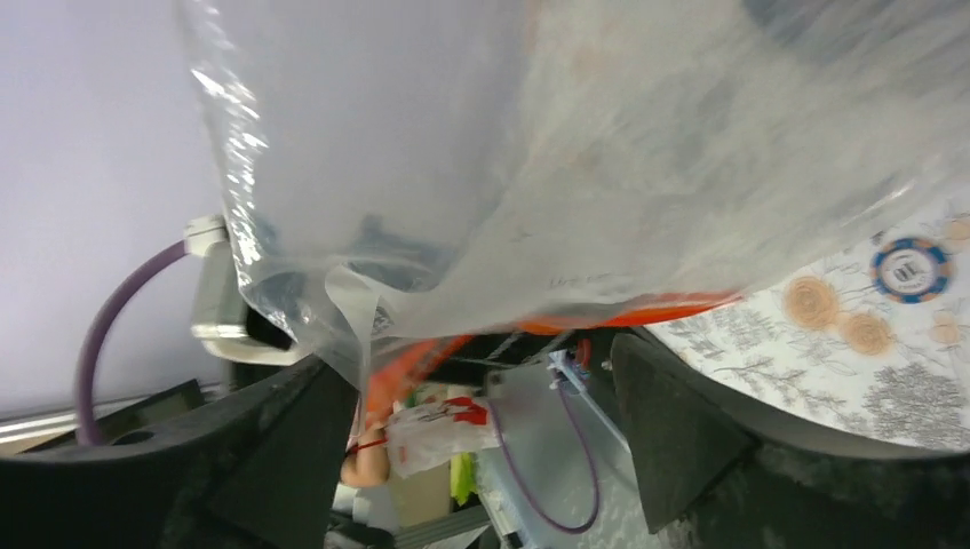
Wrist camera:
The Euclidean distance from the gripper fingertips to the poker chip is 30.0 cm.
